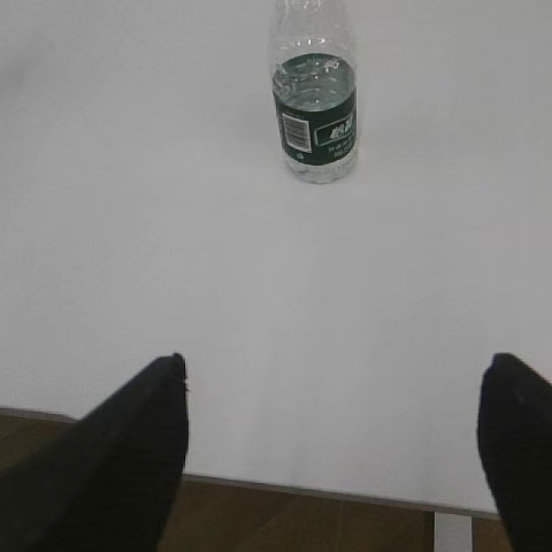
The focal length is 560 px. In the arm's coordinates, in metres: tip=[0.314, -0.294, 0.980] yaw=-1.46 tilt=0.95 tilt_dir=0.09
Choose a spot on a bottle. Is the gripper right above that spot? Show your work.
Bottle: pixel (311, 37)
Spot straight below the gripper: (311, 500)
Error right in the image ≈ -0.001 m
Error up in the image ≈ 0.260 m
Image right, in the arm's axes = (cos(yaw), sin(yaw)) = (cos(-1.46), sin(-1.46)) = (0.111, -0.994)
Image up, in the arm's axes = (-sin(yaw), cos(yaw)) = (0.994, 0.111)
Move = error right · image right + error up · image up = -0.001 · (0.111, -0.994) + 0.260 · (0.994, 0.111) = (0.258, 0.030) m
Target = tip + move = (0.314, -0.294) + (0.258, 0.030) = (0.572, -0.264) m
Distance to move = √(0.258² + 0.030²) = 0.260 m
Lined up (within 0.02 m)? 0.260 ≥ 0.02, so no
